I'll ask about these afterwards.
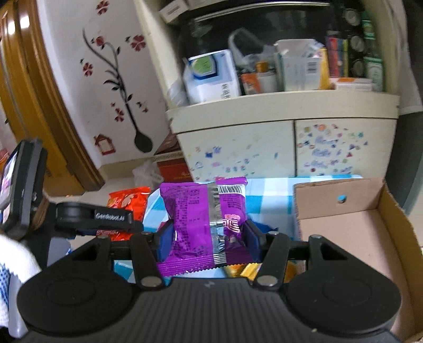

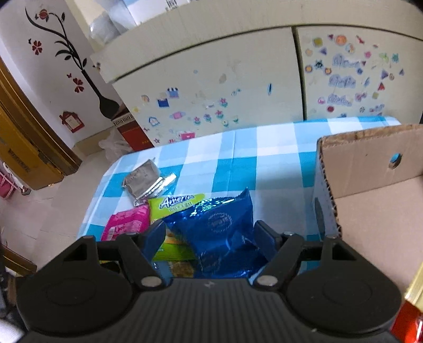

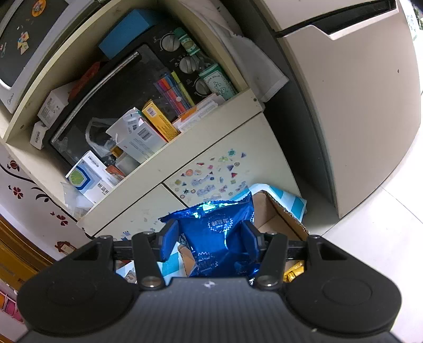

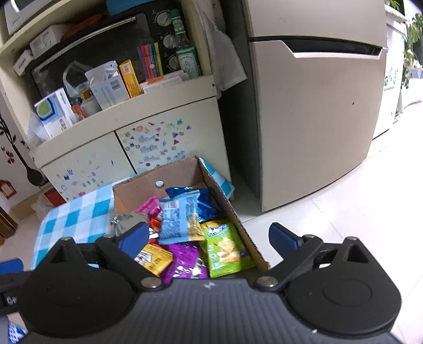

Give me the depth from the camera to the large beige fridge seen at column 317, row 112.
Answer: 438 millimeters
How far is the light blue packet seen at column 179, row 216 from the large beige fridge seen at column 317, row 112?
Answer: 427 millimeters
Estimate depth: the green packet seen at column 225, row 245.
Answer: 272 millimeters
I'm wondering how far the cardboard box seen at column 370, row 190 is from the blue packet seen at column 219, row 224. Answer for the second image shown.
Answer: 161 millimeters
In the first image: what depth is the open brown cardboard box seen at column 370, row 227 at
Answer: 253 millimeters
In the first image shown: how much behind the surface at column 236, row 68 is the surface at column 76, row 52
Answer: 380 millimeters
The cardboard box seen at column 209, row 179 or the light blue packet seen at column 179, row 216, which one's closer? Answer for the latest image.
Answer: the light blue packet
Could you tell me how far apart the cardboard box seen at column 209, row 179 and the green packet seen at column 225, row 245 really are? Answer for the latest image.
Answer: 147 millimeters
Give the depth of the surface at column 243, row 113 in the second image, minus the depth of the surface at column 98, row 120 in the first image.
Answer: -784 millimeters
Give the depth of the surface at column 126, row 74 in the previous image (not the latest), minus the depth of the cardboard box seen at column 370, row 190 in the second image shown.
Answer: 215 millimeters
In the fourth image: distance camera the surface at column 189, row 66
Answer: 421 millimeters
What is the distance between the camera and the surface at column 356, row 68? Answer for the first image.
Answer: 306 millimeters
